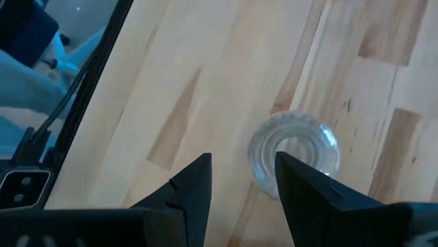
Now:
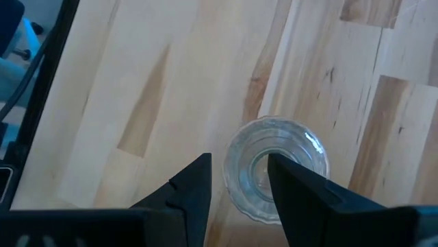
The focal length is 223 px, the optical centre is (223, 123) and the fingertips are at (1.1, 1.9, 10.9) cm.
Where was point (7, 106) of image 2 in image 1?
[50, 118]
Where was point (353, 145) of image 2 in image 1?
[368, 170]
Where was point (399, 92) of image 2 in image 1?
[412, 125]
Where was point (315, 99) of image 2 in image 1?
[333, 126]
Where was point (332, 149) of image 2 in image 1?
[348, 172]
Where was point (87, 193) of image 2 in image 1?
[116, 199]
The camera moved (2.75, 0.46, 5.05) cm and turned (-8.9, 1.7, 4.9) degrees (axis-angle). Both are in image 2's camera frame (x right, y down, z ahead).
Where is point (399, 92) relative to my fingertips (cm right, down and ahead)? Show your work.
Match in image 1: (412, 125)
Lens distortion: too large to triangulate
Depth by eye ≈ 14.8 cm
Right of the camera = (x - centre x) · depth / focal length = (399 - 223) · 14.8 / 223 = 11.7 cm
Down from the camera = (y - centre y) · depth / focal length = (92 - 123) · 14.8 / 223 = -2.1 cm
From the fingertips = (right, down, depth) - fingertips = (11.7, -2.1, 14.8) - (1.1, 1.9, 10.9) = (10.6, -4.0, 3.9) cm
Between the fingers? no
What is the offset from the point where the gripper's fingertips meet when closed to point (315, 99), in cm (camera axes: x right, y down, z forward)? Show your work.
Match in image 1: (333, 126)
Lens distortion: too large to triangulate
Depth by eye ≈ 15.7 cm
Right of the camera = (x - centre x) · depth / focal length = (315 - 223) · 15.7 / 223 = 6.5 cm
Down from the camera = (y - centre y) · depth / focal length = (99 - 123) · 15.7 / 223 = -1.7 cm
From the fingertips = (right, down, depth) - fingertips = (6.5, -1.7, 15.7) - (1.1, 1.9, 10.9) = (5.4, -3.6, 4.8) cm
Between the fingers? no
